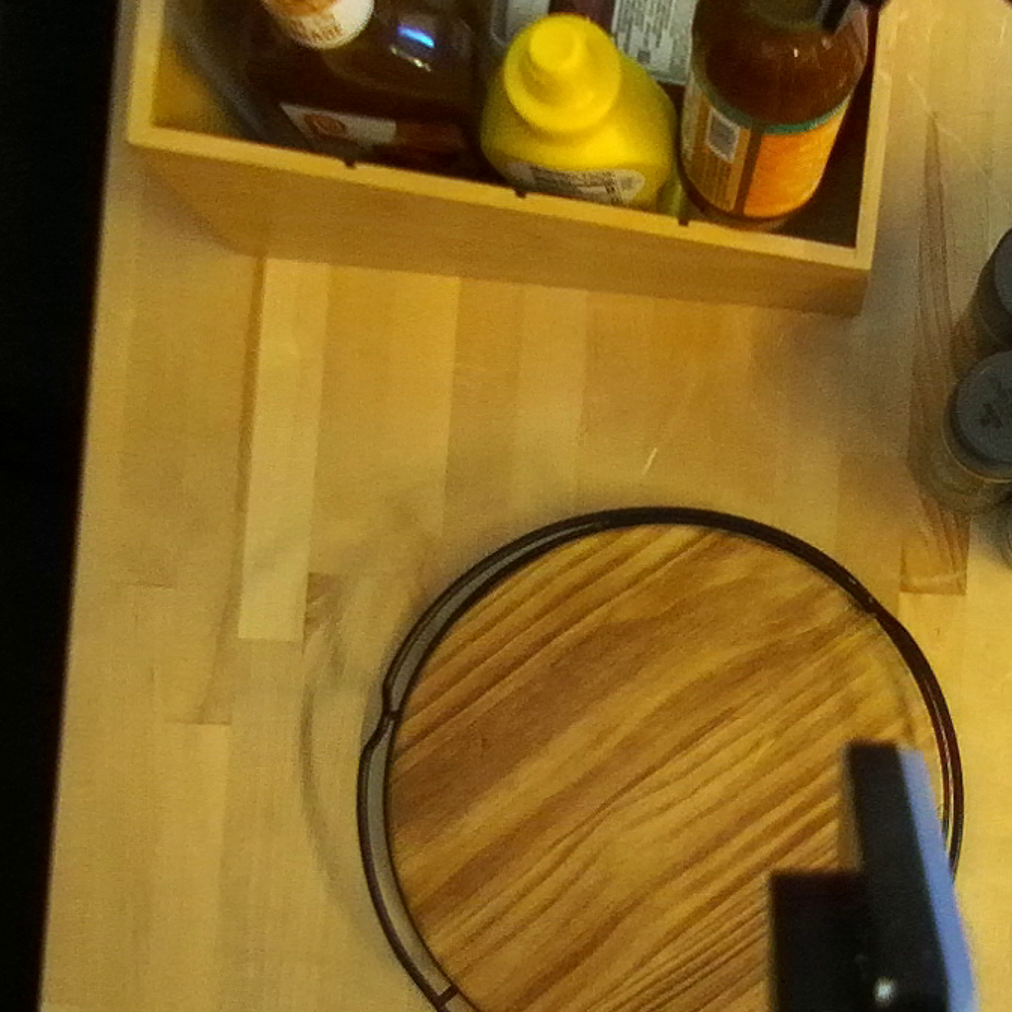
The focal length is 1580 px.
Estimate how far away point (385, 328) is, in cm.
68.0
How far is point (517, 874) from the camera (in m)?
0.65
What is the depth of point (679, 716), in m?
0.65
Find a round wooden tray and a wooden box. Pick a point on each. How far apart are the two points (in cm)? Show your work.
Round wooden tray: pixel (637, 682), depth ≈ 64.8 cm
Wooden box: pixel (296, 204), depth ≈ 60.7 cm
Offset across the image ≈ 22.5 cm
Depth offset = 64.8 − 60.7 = 4.1 cm
Straight-line distance = √(offset across the image² + depth offset²) = √(22.5² + 4.1²) = 22.9 cm
